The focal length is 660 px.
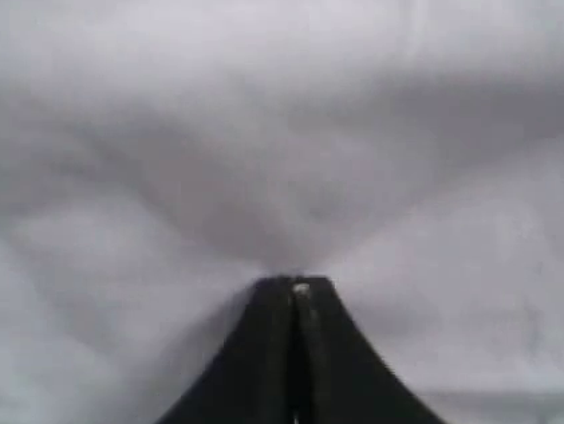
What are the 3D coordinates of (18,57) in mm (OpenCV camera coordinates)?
(-39, -23, 96)

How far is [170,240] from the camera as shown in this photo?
0.117m

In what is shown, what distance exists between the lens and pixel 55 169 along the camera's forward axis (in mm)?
106

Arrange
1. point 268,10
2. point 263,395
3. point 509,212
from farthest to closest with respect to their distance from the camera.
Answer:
point 509,212, point 268,10, point 263,395

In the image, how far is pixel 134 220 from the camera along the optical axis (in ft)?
0.375

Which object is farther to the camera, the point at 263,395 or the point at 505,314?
the point at 505,314

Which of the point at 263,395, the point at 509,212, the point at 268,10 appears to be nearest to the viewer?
the point at 263,395

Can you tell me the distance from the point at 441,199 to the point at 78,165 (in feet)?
0.221

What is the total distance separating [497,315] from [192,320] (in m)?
0.063

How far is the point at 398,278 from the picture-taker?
132 millimetres

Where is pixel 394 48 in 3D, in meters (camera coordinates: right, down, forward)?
(0.019, -0.027, 0.109)

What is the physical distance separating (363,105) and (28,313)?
0.068 meters

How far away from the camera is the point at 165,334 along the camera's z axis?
126 mm

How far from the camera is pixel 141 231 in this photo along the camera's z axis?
115 mm

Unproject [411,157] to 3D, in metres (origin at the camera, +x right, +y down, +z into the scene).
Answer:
(0.024, -0.010, 0.120)

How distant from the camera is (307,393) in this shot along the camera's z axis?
0.296 ft

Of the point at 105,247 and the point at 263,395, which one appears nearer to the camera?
the point at 263,395

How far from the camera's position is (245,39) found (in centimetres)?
10.3

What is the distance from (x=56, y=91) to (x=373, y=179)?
0.056 metres

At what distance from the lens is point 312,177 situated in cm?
11.7

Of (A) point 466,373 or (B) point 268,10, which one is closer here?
(B) point 268,10

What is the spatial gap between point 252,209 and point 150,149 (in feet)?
0.071

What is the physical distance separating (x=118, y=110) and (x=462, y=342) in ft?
0.278
